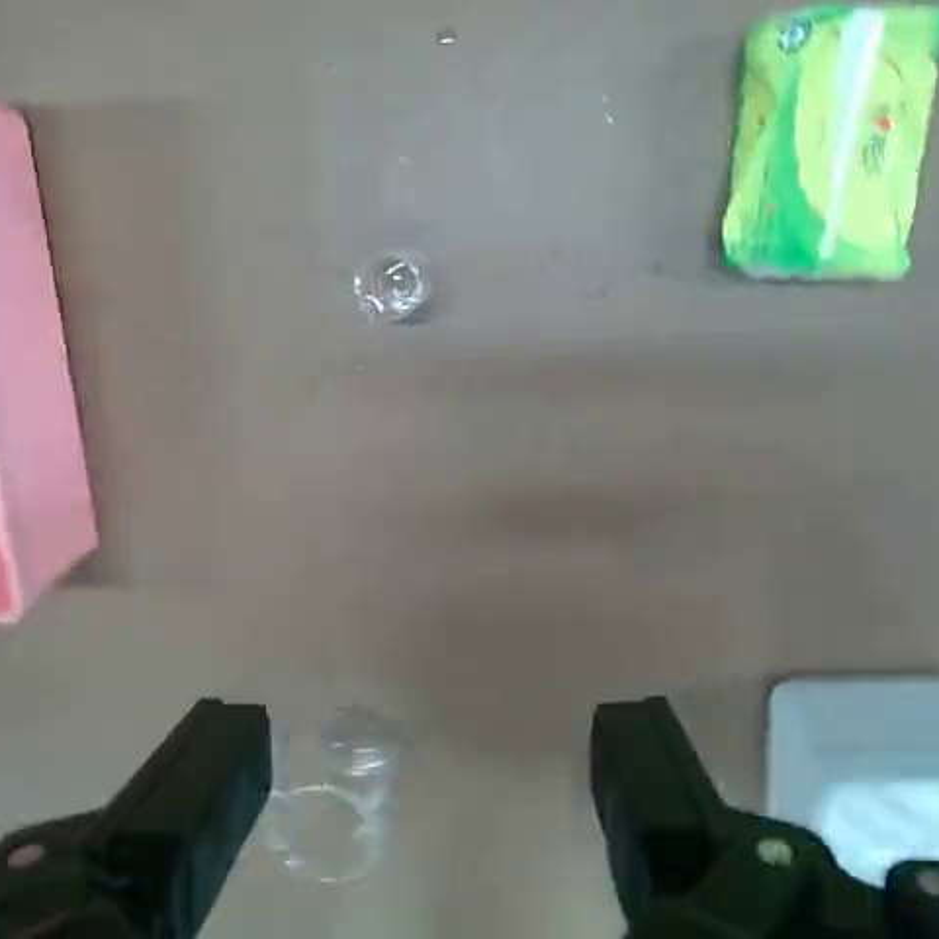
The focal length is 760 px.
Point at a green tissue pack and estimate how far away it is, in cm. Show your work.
Location: (836, 96)
Endpoints: (738, 128), (922, 151)
Apparent size = sqrt((922 - 738)**2 + (151 - 128)**2) = 185 px
True size ~ 9.4 cm
Depth = focal length * true size / apparent size = 760 * 9.4 / 185 = 38.6 cm
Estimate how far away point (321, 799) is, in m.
0.610
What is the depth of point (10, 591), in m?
0.499
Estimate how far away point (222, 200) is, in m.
0.485
